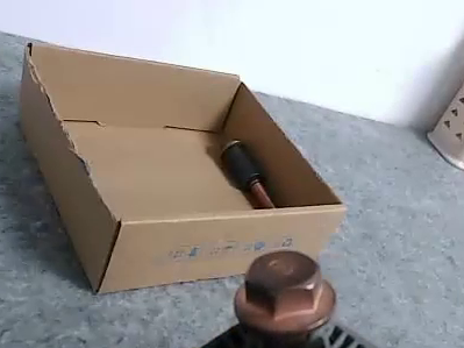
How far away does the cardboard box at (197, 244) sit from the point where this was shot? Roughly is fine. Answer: Roughly 11 in.
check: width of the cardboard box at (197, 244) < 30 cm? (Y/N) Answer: Y
